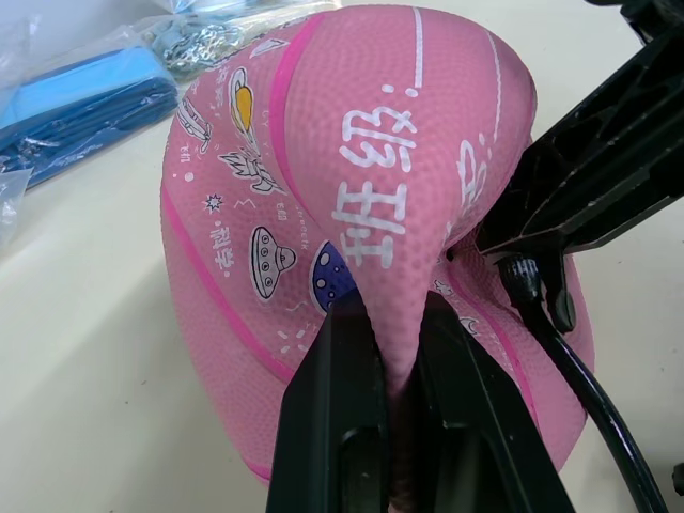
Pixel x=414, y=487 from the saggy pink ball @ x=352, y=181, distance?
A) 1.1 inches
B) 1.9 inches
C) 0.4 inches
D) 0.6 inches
B

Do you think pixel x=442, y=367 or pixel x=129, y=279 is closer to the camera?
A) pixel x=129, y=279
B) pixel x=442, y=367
B

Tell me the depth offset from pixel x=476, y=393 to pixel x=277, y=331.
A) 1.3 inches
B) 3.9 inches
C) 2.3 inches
C

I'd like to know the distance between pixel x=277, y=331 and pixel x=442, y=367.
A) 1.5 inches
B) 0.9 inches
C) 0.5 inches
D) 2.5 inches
D

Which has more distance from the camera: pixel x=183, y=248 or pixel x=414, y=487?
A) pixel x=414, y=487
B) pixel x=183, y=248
B

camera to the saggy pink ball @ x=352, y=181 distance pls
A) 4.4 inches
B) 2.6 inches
B

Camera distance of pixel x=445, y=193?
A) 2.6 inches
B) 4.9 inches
A

